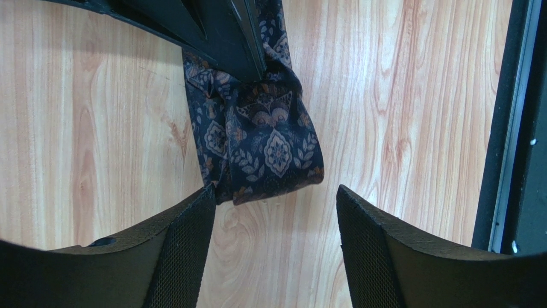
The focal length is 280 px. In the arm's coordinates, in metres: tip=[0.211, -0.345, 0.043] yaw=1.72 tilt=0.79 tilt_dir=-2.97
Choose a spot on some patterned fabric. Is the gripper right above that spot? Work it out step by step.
Patterned fabric: pixel (257, 143)
Spot straight below the gripper: (276, 190)
Gap right in the image ≈ -0.010 m
Gap up in the image ≈ 0.026 m
Image right, in the arm's axes = (cos(yaw), sin(yaw)) = (cos(1.72), sin(1.72)) = (-0.149, 0.989)
Image up, in the arm's axes = (-sin(yaw), cos(yaw)) = (-0.989, -0.149)
Move = gap right × image right + gap up × image up = -0.010 × (-0.149, 0.989) + 0.026 × (-0.989, -0.149) = (-0.024, -0.014) m
Goal = tip + move = (0.211, -0.345) + (-0.024, -0.014) = (0.187, -0.359) m
Length of the move = √((-0.024)² + (-0.014)²) = 0.028 m
Lined up (within 0.02 m)? 0.028 ≥ 0.02, so no
